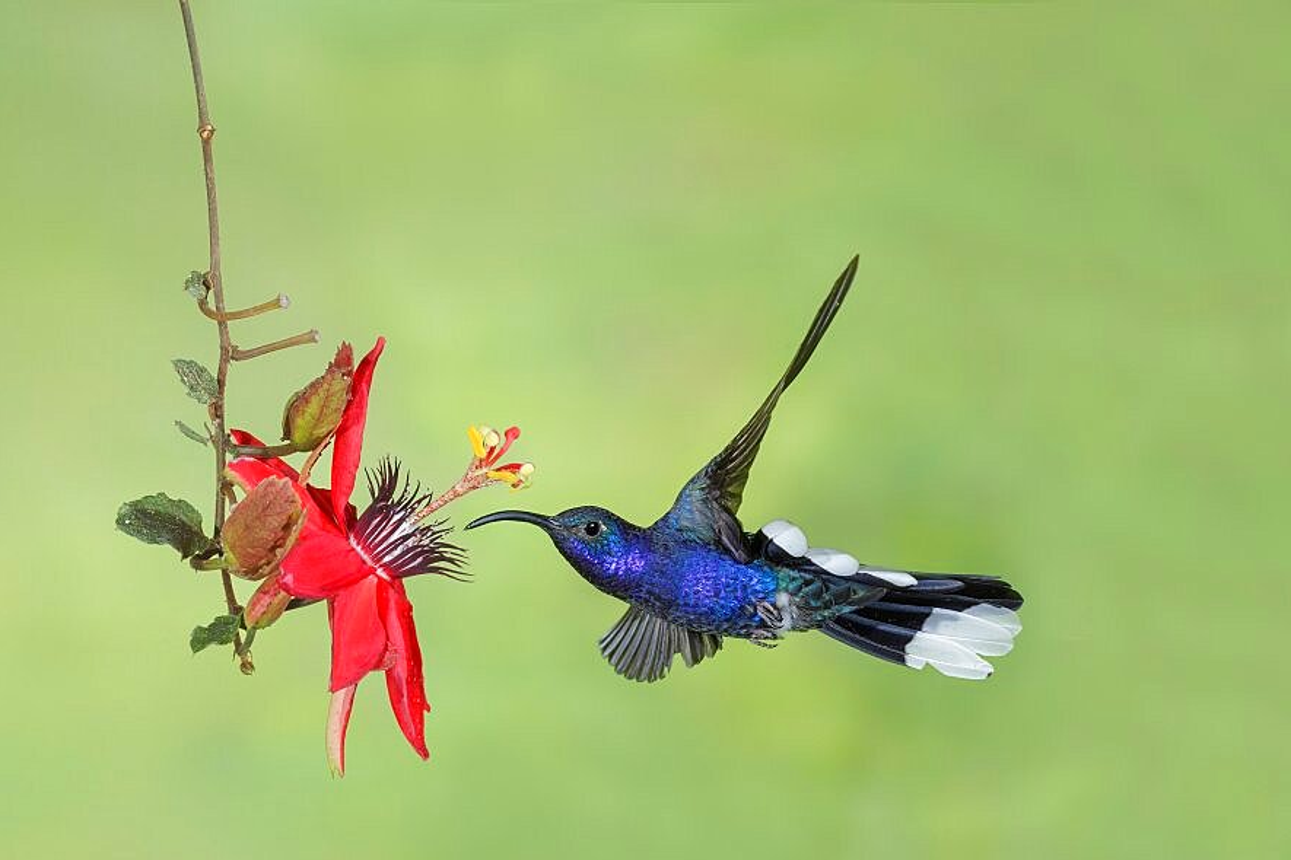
Let me know the length of the hummingbird at (769, 575). Tell me briefly.
14.8 cm, roughly.
Camera distance of the red flower? Tell me briefly.
Looks like 50.0 cm.
